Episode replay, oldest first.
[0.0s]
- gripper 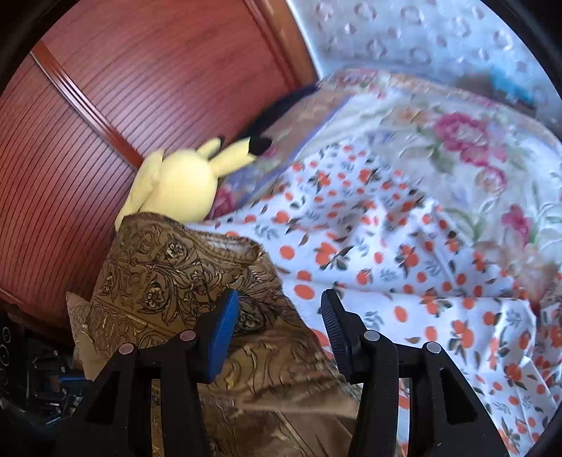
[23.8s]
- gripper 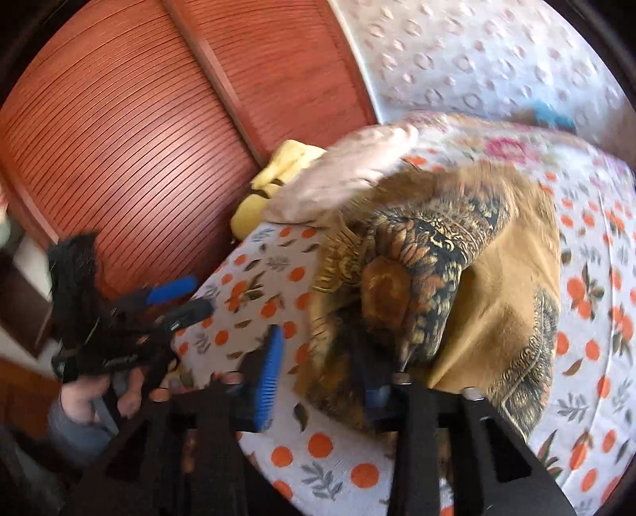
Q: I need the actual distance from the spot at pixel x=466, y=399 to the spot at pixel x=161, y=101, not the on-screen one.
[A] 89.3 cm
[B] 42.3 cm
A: A
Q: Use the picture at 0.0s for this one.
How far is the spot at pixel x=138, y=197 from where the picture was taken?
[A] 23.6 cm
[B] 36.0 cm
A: B
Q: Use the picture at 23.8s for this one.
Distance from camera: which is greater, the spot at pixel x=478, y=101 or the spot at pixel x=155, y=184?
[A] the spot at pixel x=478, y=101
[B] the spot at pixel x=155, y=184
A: A
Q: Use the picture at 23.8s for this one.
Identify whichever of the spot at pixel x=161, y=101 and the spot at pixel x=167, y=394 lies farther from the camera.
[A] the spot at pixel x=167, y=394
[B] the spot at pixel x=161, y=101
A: B
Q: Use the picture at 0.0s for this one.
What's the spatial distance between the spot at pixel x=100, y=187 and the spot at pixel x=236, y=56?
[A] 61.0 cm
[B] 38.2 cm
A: A
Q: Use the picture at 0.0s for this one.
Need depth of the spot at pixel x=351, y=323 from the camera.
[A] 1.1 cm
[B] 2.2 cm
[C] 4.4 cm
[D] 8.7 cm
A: D
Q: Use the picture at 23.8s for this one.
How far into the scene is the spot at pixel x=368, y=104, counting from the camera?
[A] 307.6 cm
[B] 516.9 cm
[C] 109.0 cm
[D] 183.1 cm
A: C
